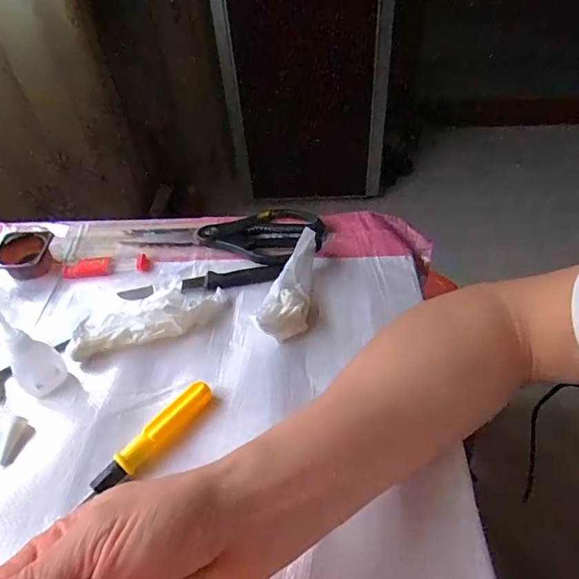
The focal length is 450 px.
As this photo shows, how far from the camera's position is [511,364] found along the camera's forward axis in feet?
1.013

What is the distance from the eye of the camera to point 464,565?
26.9cm

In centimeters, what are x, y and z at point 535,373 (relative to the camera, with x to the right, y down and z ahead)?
(16.7, 5.7, 30.8)

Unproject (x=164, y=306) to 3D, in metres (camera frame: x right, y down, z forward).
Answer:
(-0.108, 0.015, 0.392)

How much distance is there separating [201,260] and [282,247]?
0.286 ft

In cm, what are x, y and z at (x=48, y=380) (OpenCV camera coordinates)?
(-19.6, 7.4, 36.8)

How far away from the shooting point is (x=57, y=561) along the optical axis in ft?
0.598

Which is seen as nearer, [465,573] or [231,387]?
[465,573]

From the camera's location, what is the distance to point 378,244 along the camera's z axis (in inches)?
19.02

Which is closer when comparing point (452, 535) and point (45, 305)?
point (452, 535)

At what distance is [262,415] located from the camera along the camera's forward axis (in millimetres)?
344

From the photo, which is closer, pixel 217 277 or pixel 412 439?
pixel 412 439

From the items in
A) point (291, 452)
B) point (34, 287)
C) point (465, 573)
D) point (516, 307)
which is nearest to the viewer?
point (291, 452)

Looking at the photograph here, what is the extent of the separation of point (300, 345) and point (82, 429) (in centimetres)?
18.2

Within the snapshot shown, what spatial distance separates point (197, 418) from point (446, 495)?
18.0 centimetres

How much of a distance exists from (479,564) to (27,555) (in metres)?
0.244

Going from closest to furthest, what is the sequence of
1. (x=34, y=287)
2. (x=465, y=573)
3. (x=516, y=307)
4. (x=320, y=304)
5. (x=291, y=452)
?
(x=291, y=452) → (x=465, y=573) → (x=516, y=307) → (x=320, y=304) → (x=34, y=287)

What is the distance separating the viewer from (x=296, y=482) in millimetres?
227

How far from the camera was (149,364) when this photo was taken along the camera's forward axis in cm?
37.9

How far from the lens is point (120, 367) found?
378mm

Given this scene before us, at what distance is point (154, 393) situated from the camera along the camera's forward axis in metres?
0.363

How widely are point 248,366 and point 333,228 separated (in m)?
0.213

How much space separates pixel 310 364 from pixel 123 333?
0.532 feet
